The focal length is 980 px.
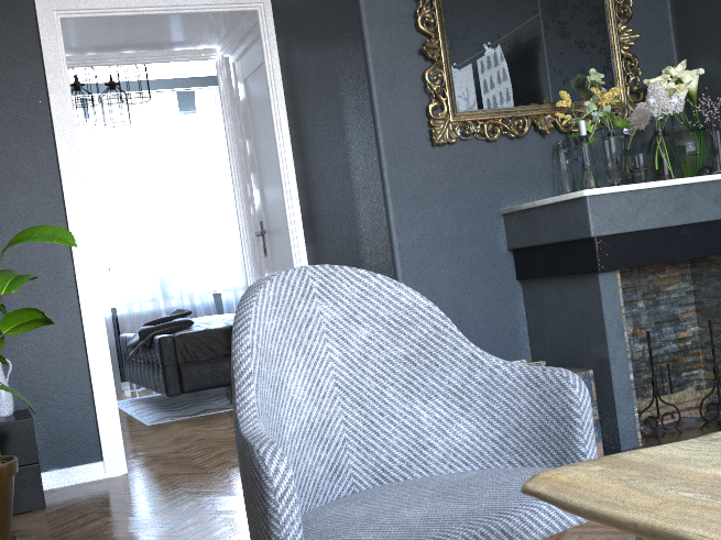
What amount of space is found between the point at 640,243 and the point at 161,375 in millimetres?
3779

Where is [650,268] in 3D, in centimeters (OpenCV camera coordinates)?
(126, 0, 430)

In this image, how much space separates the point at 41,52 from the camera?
4567 mm

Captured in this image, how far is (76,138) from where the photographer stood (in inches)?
181

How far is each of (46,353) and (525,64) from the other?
2.51m

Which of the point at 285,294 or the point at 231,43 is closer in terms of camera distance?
the point at 285,294

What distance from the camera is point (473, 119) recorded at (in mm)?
4036

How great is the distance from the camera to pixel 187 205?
932 cm

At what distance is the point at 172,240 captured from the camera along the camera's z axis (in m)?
9.24

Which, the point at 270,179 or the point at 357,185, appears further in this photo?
the point at 270,179

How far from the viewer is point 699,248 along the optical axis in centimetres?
373

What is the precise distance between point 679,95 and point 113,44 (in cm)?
306

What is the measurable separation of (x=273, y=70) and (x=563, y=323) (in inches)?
80.2

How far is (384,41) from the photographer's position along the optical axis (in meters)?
3.95

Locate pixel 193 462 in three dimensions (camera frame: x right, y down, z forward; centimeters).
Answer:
(-80, 92, 463)

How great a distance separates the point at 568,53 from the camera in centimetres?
424

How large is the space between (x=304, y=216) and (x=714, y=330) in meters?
2.00

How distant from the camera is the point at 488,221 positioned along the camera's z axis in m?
4.07

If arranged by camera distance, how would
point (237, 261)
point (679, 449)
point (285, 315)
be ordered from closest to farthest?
point (679, 449) → point (285, 315) → point (237, 261)

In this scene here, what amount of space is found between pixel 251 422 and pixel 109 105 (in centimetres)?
688

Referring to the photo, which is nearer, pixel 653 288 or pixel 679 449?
pixel 679 449

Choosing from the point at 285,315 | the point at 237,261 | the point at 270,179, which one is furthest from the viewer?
the point at 237,261

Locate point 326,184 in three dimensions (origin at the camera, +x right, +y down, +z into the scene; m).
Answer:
(-0.16, -0.40, 4.54)
